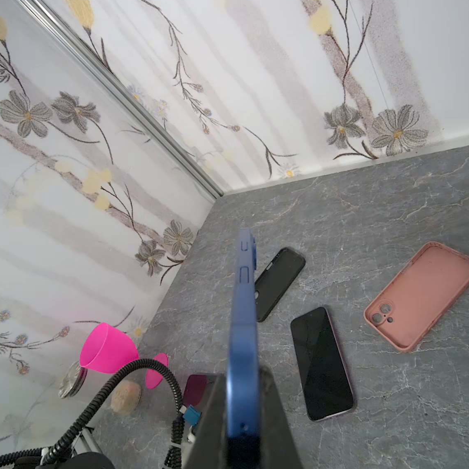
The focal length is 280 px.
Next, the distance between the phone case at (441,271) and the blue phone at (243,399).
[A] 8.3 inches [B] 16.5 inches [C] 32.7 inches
B
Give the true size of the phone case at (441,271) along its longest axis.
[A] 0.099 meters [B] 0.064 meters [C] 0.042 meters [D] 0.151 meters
D
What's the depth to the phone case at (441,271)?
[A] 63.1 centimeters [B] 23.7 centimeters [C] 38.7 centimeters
C
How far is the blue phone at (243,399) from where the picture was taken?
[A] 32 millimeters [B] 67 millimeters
B
